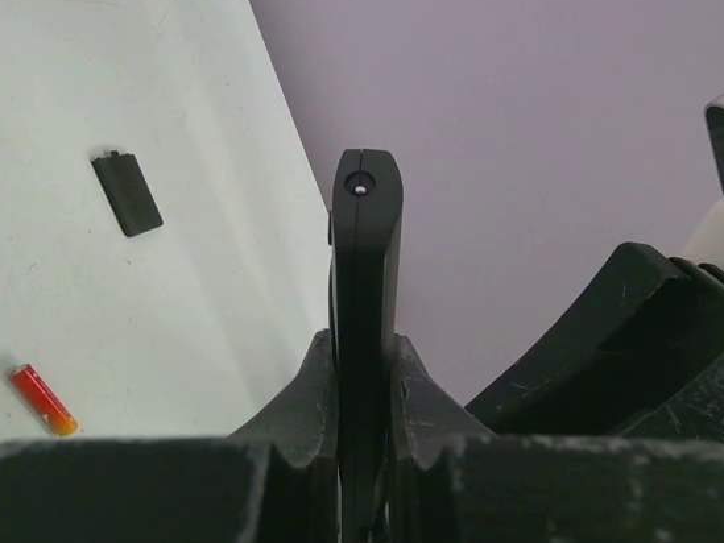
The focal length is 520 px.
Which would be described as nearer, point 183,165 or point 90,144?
point 90,144

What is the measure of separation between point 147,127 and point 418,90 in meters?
0.406

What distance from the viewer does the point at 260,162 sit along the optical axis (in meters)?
0.569

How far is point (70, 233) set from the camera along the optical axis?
1.034ft

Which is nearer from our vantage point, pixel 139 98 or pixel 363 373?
pixel 363 373

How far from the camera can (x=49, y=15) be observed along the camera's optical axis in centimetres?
34.2

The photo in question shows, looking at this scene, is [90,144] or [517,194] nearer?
[90,144]

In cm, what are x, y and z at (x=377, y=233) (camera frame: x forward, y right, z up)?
(9.3, 0.3, 0.7)

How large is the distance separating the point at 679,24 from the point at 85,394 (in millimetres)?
713

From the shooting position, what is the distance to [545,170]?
690mm

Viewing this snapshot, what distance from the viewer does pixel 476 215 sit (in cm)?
73.5

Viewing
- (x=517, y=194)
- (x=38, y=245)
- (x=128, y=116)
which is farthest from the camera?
(x=517, y=194)

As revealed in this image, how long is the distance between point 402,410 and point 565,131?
2.161 ft

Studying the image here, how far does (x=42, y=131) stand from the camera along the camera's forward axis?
1.032 ft

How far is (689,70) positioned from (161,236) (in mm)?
627

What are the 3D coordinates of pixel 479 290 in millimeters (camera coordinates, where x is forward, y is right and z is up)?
(770, 177, -29)

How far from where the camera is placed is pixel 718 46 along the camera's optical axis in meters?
0.591

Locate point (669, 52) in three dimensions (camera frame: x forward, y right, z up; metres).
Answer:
(0.606, 0.372, 0.265)

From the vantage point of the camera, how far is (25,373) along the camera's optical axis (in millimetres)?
260

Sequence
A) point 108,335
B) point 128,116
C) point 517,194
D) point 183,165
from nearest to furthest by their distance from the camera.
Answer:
point 108,335
point 128,116
point 183,165
point 517,194

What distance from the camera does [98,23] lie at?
1.256 feet

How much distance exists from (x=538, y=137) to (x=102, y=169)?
1.771 feet

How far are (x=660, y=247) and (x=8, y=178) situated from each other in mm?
720
